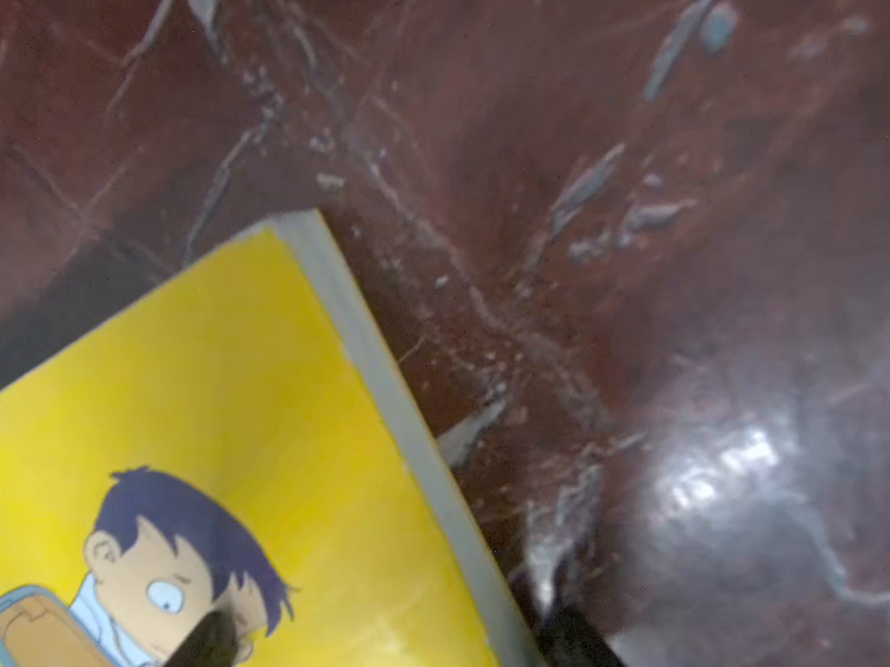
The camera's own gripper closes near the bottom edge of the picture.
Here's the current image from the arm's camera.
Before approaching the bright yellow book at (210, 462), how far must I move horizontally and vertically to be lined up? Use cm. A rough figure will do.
left by 3; up by 3
